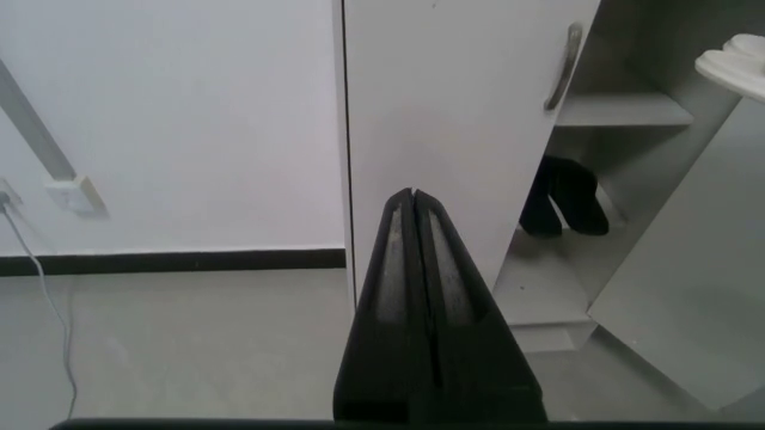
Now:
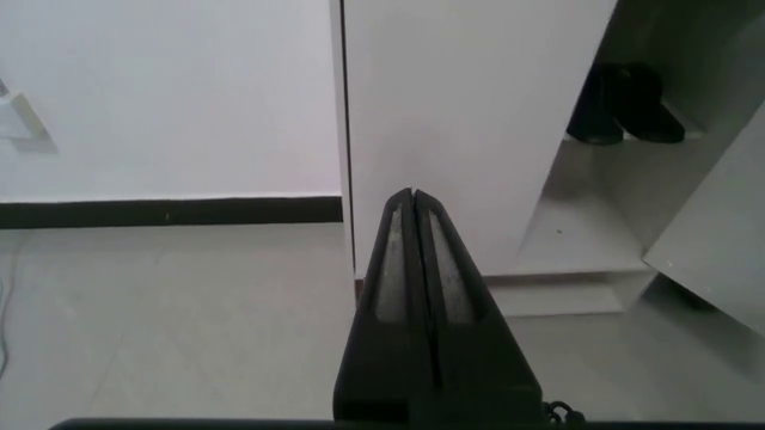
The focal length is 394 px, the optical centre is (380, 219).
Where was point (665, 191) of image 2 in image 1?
[602, 262]
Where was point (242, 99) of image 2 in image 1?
[264, 179]
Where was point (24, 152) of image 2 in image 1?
[83, 217]
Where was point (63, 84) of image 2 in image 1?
[121, 170]
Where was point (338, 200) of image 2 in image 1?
[341, 250]
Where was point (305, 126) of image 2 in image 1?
[315, 197]
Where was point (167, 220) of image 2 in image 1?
[197, 267]
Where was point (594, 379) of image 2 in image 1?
[548, 406]
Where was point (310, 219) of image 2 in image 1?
[317, 266]
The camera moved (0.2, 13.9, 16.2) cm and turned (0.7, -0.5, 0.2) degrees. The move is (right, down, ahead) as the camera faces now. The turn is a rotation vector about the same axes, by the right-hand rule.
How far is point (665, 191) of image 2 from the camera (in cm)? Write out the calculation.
Same point in image 1: (602, 262)
Lens distortion: small
Without the rotation = (602, 262) rotated by (-0.7, 0.5, -0.2) degrees = (607, 266)
Disparity in y = 266 - 191 = 75 px
Pixels from centre = 266 - 219 = 47 px
Depth = (focal length * move down - pixels from centre * move ahead) / disparity = (394 * 13.9 - 47 * 16.2) / 75 = (5476.6 - 761.4) / 75 = 4715.2 / 75 = 62.9 cm
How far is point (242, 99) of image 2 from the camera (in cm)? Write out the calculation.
Same point in image 1: (264, 179)
Lens distortion: small
Without the rotation = (264, 179) rotated by (-0.7, 0.5, -0.2) degrees = (268, 184)
Disparity in y = 184 - 99 = 85 px
Pixels from centre = 184 - 219 = -35 px
Depth = (focal length * move down - pixels from centre * move ahead) / disparity = (394 * 13.9 - (-35) * 16.2) / 85 = (5476.6 - (-567)) / 85 = 6043.6 / 85 = 71.1 cm
